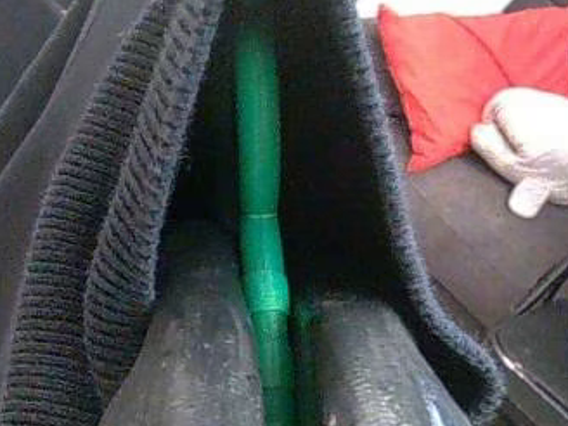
Q1. What's the distance to the spot at (127, 90) from the camera position in metres? Round it. Number only.
A1. 0.09

Q2. At what distance from the camera does the spot at (90, 219) appear in metres? Round it. Number only.
A2. 0.09

Q3. Tell me the distance from the viewpoint to the spot at (549, 296). Answer in metres. Round it. Number only.
A3. 1.19

Q4. Is the spot at (352, 381) less than 0.04 metres out from the lens? Reply YES or NO.
A4. NO

Q5. What's the camera depth reading for the spot at (558, 251) in metres? Round it. Number only.
A5. 1.35

Q6. Estimate depth: the spot at (383, 231). Answer in metres. Round it. Number only.
A6. 0.08

Q7. How far apart, point to point, are the spot at (33, 130) and the spot at (90, 219) in metres? Round it. Number only.
A7. 0.17

